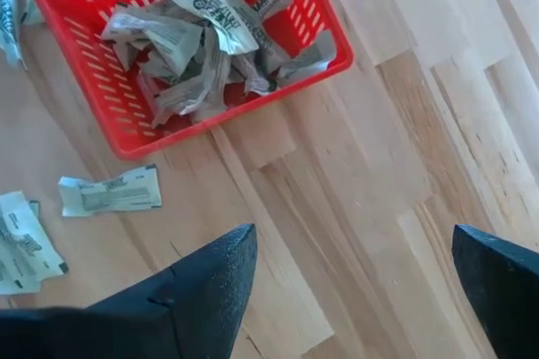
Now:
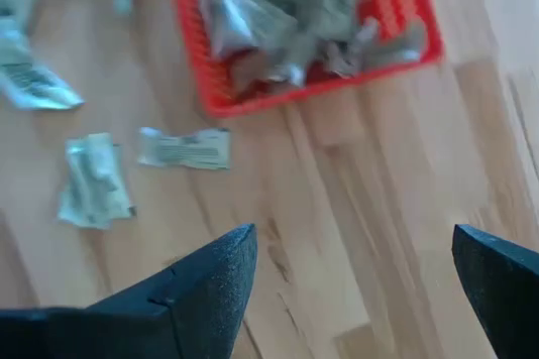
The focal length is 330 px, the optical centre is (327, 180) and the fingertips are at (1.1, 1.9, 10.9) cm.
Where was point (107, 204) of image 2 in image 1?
[34, 265]
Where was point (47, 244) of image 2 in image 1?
out of view
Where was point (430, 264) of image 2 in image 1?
[384, 264]
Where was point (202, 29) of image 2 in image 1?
[105, 68]
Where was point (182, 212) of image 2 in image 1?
[119, 258]
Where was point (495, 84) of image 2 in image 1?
[418, 75]
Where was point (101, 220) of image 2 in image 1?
[30, 283]
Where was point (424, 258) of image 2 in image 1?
[377, 260]
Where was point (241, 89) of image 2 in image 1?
[161, 123]
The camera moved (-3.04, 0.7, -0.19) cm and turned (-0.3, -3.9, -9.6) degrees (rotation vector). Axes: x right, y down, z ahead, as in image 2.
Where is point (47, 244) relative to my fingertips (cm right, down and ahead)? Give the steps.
Same point in image 1: out of view, so can't triangulate
Depth by eye ≈ 22.9 cm
Right of the camera ≈ -19.8 cm
Down from the camera ≈ 4.5 cm
From the fingertips = (right, down, depth) − fingertips = (-19.8, 4.5, 22.9) − (1.1, 1.9, 10.9) = (-20.9, 2.6, 12.0) cm
Between the fingers? no
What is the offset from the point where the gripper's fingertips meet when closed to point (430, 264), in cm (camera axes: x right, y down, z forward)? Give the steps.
Same point in image 1: (384, 264)
Lens distortion: small
Without the rotation = (384, 264) rotated by (0.3, 3.9, 9.6) degrees = (392, 274)
Disparity in x = 392 − 430 = -38 px
Pixels from centre = 392 − 327 = 65 px
Depth = (focal length × move right − pixels from centre × move ahead) / disparity = (330 × (-3.04) − 65 × (-0.19)) / (-38) = (-1003.2 − (-12.35)) / (-38) = -990.85 / (-38) = 26.1 cm
Right of the camera = (x − centre x) × depth / focal length = (430 − 327) × 26.1 / 330 = 8.1 cm
Down from the camera = (y − centre y) × depth / focal length = (264 − 180) × 26.1 / 330 = 6.6 cm
From the fingertips = (right, down, depth) − fingertips = (8.1, 6.6, 26.1) − (1.1, 1.9, 10.9) = (7.0, 4.7, 15.2) cm
Between the fingers? no
